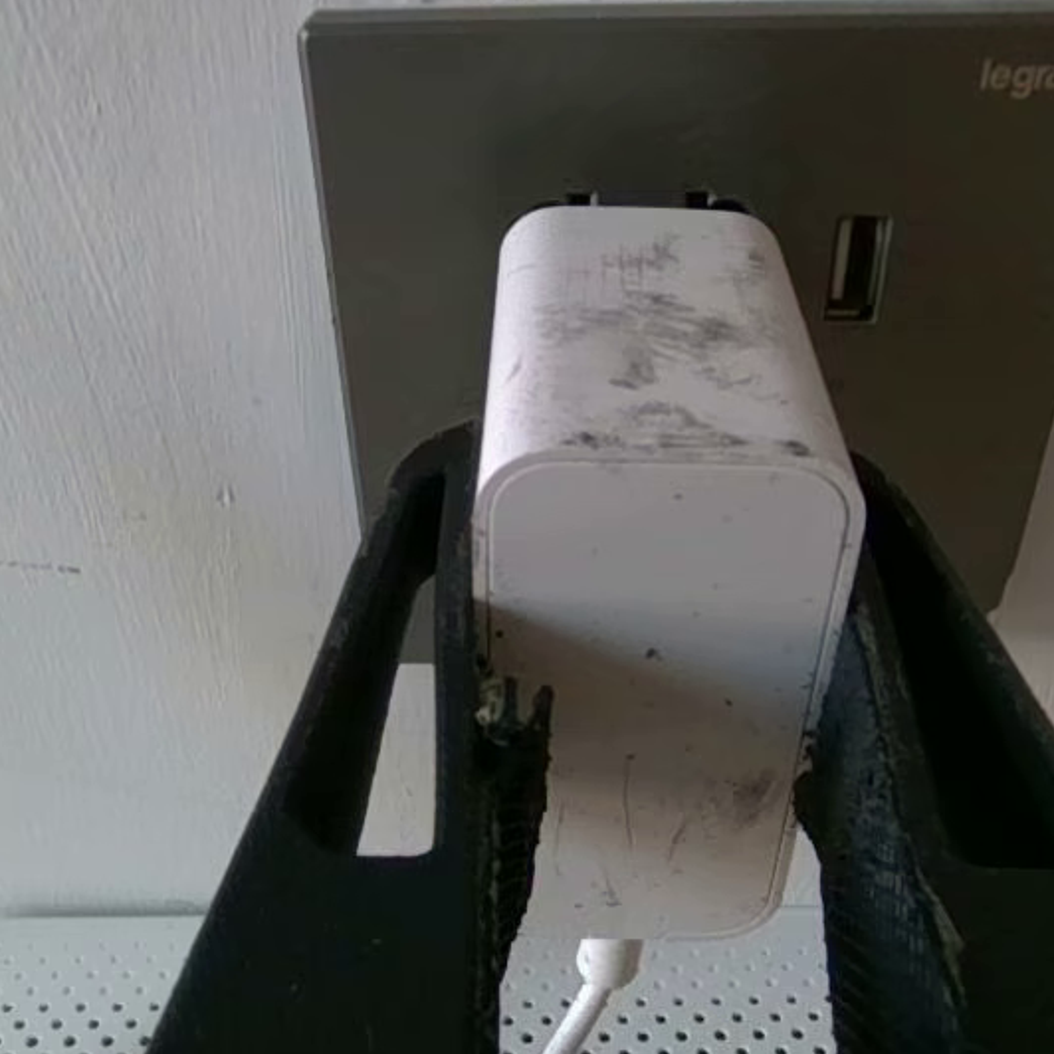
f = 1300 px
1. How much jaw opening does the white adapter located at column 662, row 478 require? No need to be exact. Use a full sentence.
The real-world width of the white adapter located at column 662, row 478 is close to 3 cm.
